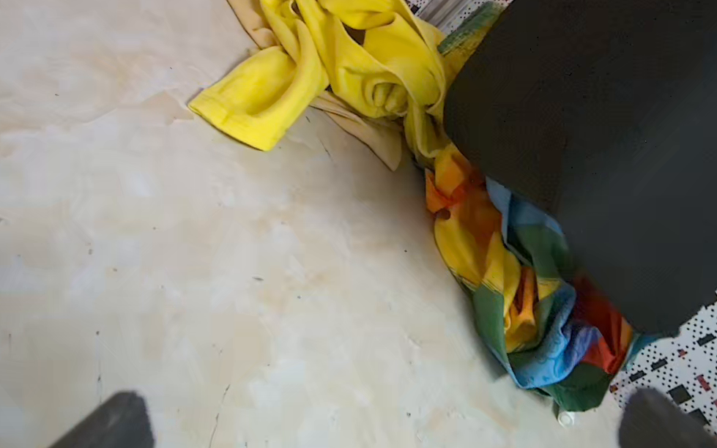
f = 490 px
Tell me the distance between the camera and the point at (266, 401). Round it.
=> From the lens, the point at (266, 401) is about 31 centimeters away.
How far is it from the point at (697, 324) over to the point at (40, 68)? Round it.
=> The real-world distance between the point at (697, 324) and the point at (40, 68) is approximately 77 centimeters.
Between the point at (13, 431) and the point at (324, 100), which is nearer the lens?
=> Between the point at (324, 100) and the point at (13, 431), the one more in the foreground is the point at (13, 431).
Who's closer to the camera, the point at (697, 324) or the point at (40, 68)?
=> Between the point at (697, 324) and the point at (40, 68), the one more in the foreground is the point at (40, 68).
What's the camera's distance to the point at (79, 202)? Round it.
=> The point at (79, 202) has a depth from the camera of 29 centimeters.
For the log: distance between the point at (266, 401) and the point at (324, 100)? Round it.
=> A straight line from the point at (266, 401) to the point at (324, 100) would be 31 centimeters long.
Find the distance between the point at (521, 368) and the camera. Round it.
=> The point at (521, 368) has a depth from the camera of 50 centimeters.
Distance of the point at (79, 202) relative to the point at (13, 431)? Round it.
=> Measured point to point, the point at (13, 431) and the point at (79, 202) are 11 centimeters apart.
